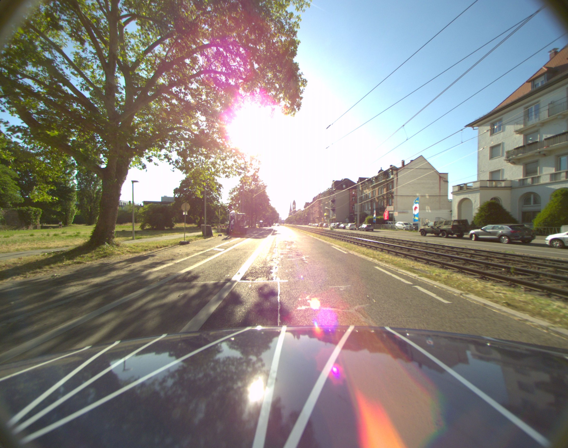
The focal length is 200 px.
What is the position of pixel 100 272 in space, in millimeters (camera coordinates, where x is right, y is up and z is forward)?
(-6183, -1544, 6663)

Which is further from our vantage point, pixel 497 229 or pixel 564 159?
pixel 564 159

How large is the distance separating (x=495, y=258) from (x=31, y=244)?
85.1 ft

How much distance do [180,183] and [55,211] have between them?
24712 mm

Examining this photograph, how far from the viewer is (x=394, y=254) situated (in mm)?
9736

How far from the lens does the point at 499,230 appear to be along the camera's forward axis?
16416 mm

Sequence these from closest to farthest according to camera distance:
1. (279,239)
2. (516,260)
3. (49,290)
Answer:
(49,290) < (516,260) < (279,239)

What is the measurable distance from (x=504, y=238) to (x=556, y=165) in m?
14.0

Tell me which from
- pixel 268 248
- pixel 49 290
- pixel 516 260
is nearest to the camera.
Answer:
pixel 49 290

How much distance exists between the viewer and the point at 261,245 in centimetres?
1464

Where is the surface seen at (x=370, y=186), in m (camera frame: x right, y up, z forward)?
(26.74, 12.36, 62.64)

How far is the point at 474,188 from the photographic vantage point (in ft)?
82.7

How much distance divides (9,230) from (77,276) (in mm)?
39999

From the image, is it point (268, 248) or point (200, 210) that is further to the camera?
point (200, 210)

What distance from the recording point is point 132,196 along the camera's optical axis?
612 inches

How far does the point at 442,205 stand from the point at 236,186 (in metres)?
52.6

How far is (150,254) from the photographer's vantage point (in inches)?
411

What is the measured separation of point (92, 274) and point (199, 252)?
5050 millimetres

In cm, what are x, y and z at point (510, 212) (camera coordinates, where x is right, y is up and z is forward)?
(2801, 174, 2484)

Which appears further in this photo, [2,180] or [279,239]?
[2,180]

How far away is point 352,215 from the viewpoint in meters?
68.5

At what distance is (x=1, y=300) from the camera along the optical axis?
4315 millimetres

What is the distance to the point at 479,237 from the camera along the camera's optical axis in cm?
1821
